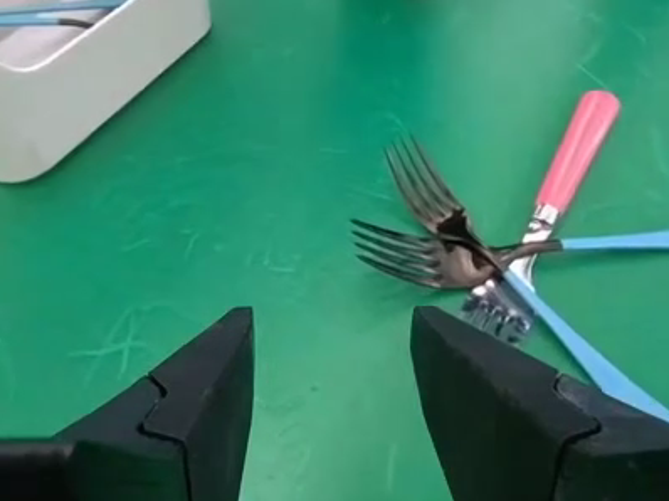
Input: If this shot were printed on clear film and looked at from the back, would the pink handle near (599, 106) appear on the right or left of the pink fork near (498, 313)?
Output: Left
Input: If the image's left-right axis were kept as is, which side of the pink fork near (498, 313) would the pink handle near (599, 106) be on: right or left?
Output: Right
